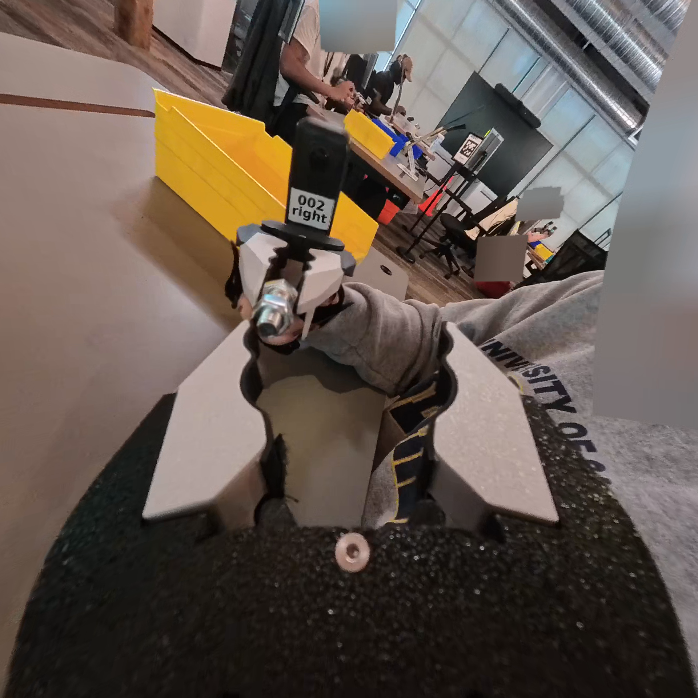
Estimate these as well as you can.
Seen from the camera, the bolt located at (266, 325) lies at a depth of 12.6 cm.
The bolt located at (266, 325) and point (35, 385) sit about 19.4 cm from each other.
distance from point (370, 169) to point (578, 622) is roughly 190.9 cm
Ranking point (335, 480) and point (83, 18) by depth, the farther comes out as point (83, 18).
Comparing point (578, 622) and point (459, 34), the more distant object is point (459, 34).
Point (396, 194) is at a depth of 181.2 cm.
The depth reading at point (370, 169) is 163.7 cm.
